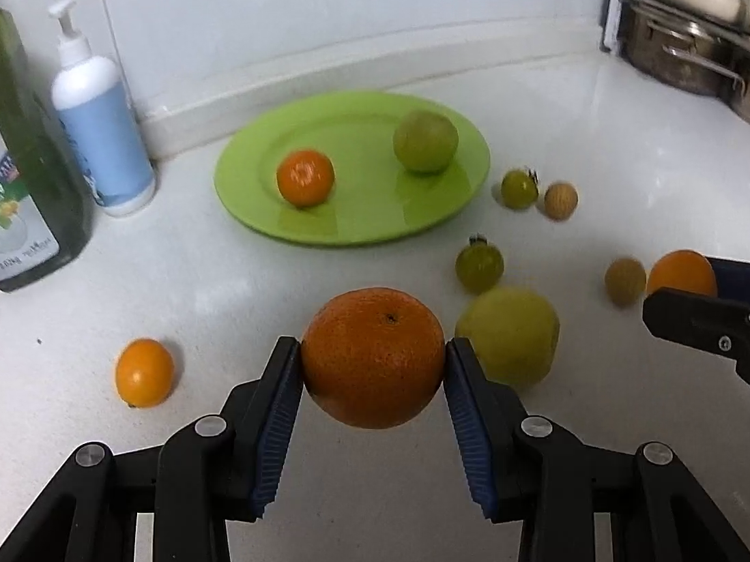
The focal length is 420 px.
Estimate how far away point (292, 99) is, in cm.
41.9
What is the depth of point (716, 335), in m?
0.094
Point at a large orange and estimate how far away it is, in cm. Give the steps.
Pixel: (375, 346)
Edge pixels: (301, 358), (443, 358)
Span in pixels = 443 - 301 = 142 px
Real span ≈ 3.8 cm
Depth = focal length * real span / span in pixels = 420 * 3.8 / 142 = 11.2 cm
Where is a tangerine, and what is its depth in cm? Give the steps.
Pixel: (303, 176)
Edge pixels: (276, 178), (334, 178)
Span in pixels = 334 - 276 = 58 px
Real span ≈ 4.0 cm
Depth = focal length * real span / span in pixels = 420 * 4.0 / 58 = 29.0 cm
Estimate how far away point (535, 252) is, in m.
0.268
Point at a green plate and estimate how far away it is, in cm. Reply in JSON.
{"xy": [379, 201], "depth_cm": 30.5}
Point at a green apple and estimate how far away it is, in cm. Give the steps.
Pixel: (424, 140)
Edge pixels: (393, 141), (458, 141)
Span in pixels = 458 - 393 = 65 px
Real span ≈ 4.9 cm
Depth = focal length * real span / span in pixels = 420 * 4.9 / 65 = 31.7 cm
